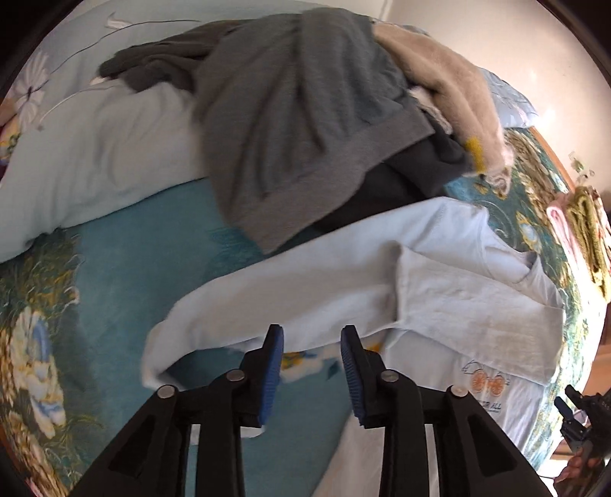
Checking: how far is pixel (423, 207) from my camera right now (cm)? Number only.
20.7
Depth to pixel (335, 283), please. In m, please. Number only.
0.214
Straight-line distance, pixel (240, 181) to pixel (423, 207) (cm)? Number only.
17.3
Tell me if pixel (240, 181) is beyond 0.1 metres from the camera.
yep
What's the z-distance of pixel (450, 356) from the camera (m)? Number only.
0.208
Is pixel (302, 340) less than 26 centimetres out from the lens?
yep
